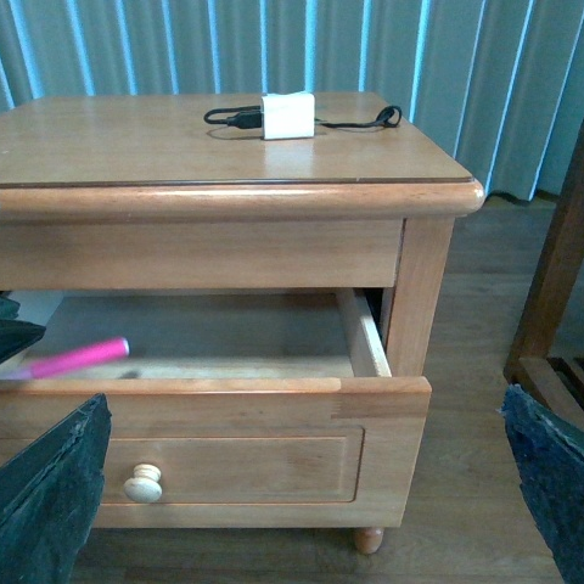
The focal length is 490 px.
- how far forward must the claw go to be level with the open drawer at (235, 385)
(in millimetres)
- 162 millimetres
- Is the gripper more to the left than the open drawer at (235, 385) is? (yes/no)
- No
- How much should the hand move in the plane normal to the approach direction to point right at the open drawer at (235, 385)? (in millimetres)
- Left 24 millimetres, then down 132 millimetres
